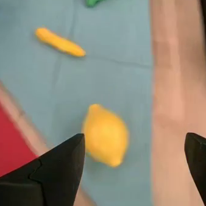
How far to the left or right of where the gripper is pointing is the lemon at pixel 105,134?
Left 16 mm.

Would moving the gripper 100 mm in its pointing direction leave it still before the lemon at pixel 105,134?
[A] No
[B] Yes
A

